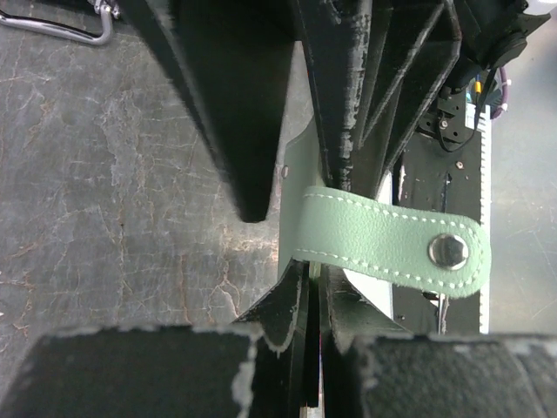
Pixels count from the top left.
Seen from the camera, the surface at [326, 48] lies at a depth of 9 centimetres.
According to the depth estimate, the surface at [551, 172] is 49 centimetres from the camera.
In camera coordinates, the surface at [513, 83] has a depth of 52 centimetres.
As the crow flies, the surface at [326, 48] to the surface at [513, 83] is 56 centimetres.
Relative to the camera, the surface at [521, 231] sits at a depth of 44 centimetres.
